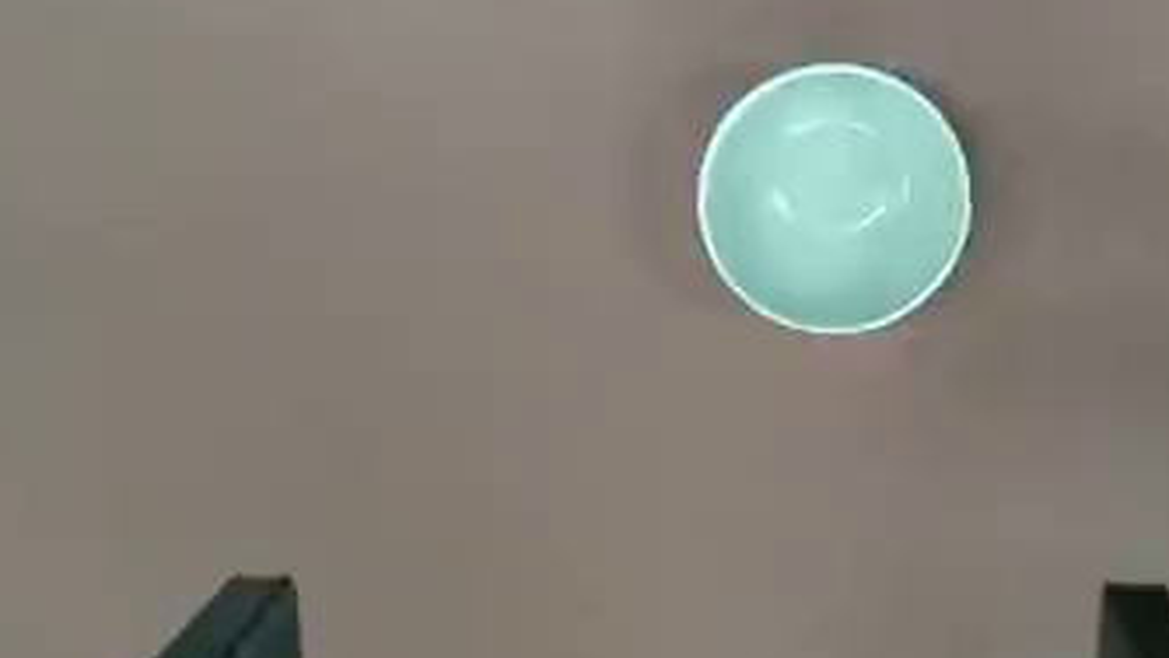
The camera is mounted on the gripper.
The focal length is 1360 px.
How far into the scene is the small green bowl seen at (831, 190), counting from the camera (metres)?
0.638
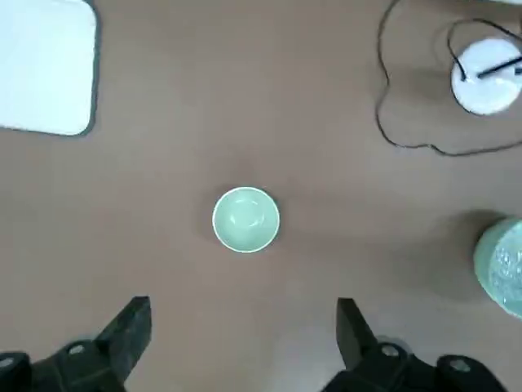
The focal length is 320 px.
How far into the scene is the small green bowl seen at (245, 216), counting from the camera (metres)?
0.609
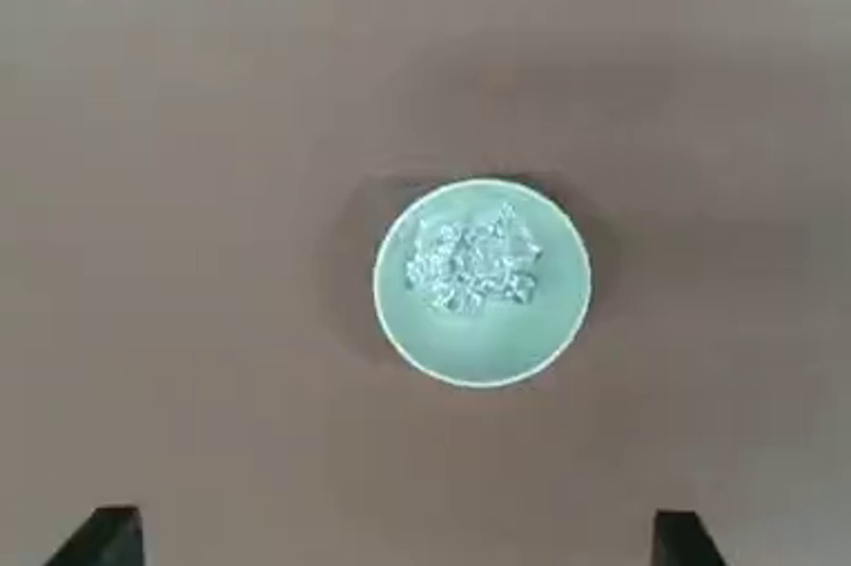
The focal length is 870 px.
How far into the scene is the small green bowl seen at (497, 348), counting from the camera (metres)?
0.507
